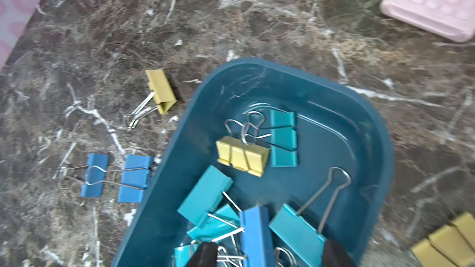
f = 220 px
Q: How wide should I open the fingers to get around the teal binder clip at [202, 199]?
A: ~28 millimetres
Q: Please tell me the depth of the teal binder clip at [202, 199] as seen from the camera.
A: ~214 millimetres
